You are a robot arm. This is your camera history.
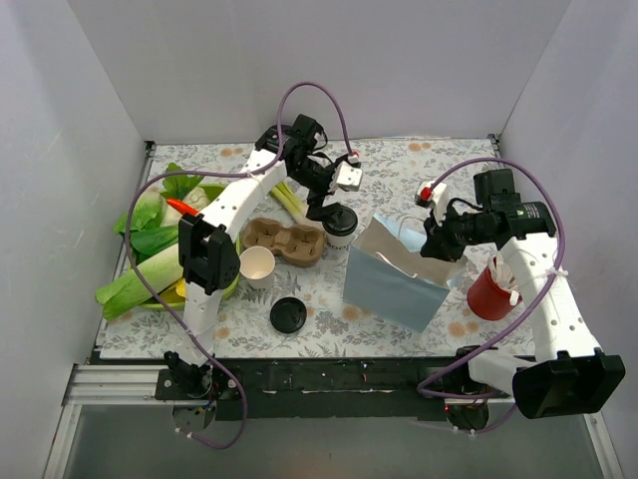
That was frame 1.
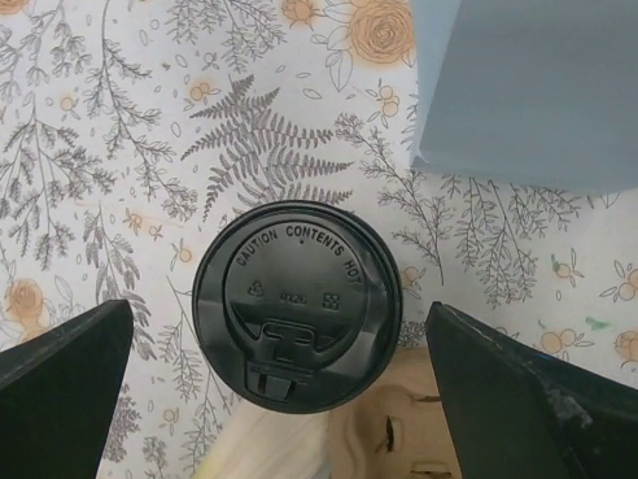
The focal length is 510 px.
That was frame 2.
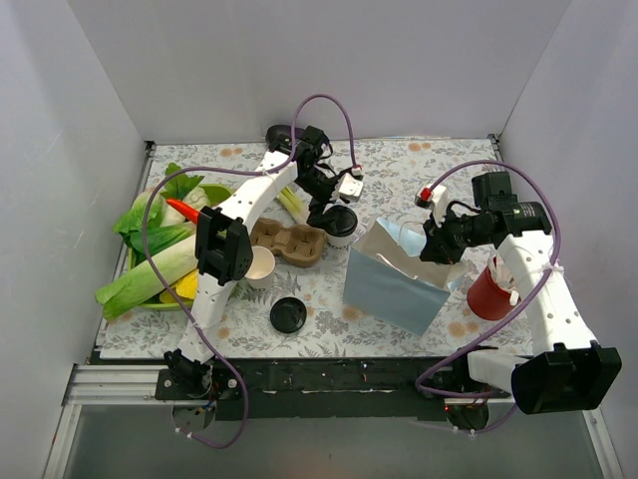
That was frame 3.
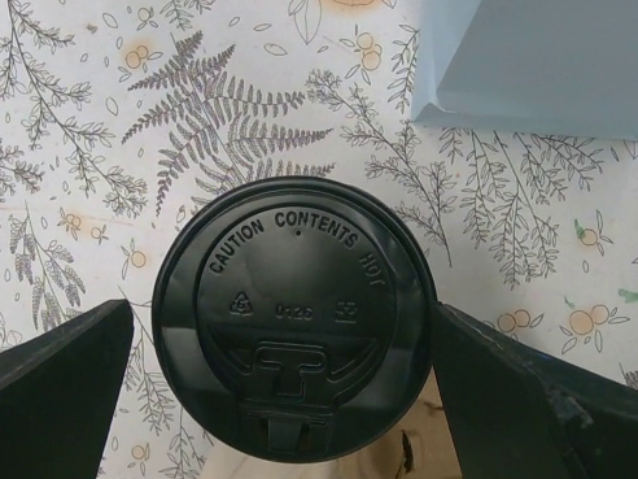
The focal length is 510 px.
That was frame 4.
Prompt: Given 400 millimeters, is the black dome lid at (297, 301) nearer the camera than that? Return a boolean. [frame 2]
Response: true

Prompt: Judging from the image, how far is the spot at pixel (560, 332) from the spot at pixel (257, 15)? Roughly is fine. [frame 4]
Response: approximately 225 millimeters

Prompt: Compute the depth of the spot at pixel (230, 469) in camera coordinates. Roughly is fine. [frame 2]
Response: approximately 286 millimeters

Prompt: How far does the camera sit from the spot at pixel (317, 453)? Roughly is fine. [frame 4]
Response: approximately 149 millimeters

